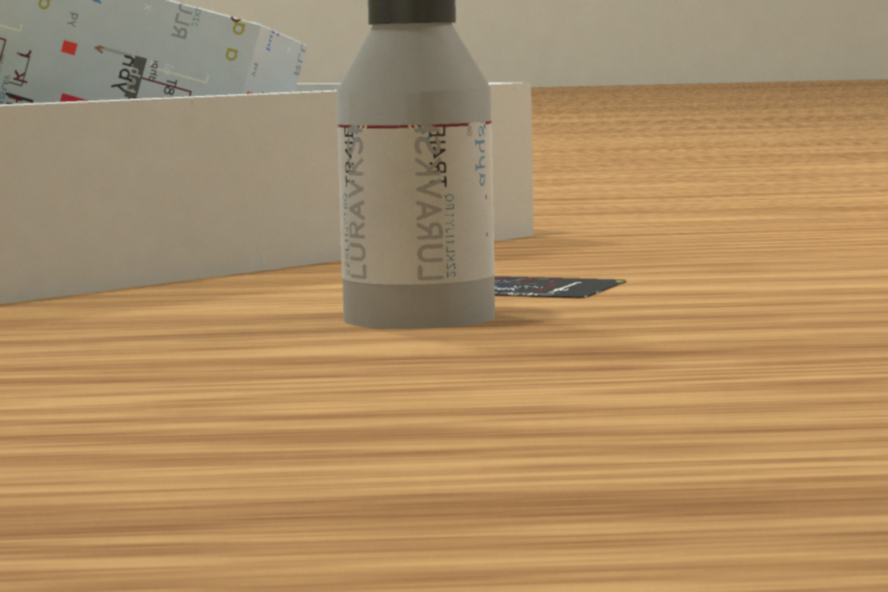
Q: Pixel column 78, row 223 to the bottle seen at column 415, row 174, how far?
A. 4.0 centimetres
B. 18.1 centimetres
C. 8.5 centimetres
D. 38.3 centimetres
A: B
Q: Distance of pixel column 171, row 77 from the lens?
A. 162.9 centimetres
B. 298.9 centimetres
C. 88.8 centimetres
A: C
Q: In terms of distance to the camera, which is greater: pixel column 102, row 6 or the bottle seen at column 415, row 174?
A. the bottle seen at column 415, row 174
B. pixel column 102, row 6
A: B
Q: Tell me how far into the scene pixel column 114, row 40 sits, measured from the camera.
A. 89.5 centimetres
B. 54.6 centimetres
A: A
Q: Estimate how far pixel column 114, row 40 lies from pixel column 102, row 6 in the physical scene. In centimetres, please.
A: 1.7 centimetres.
